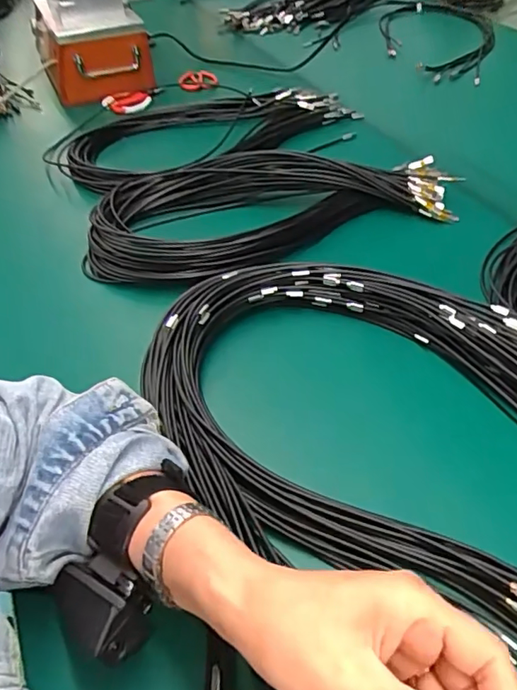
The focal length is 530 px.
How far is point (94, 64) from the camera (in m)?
0.94
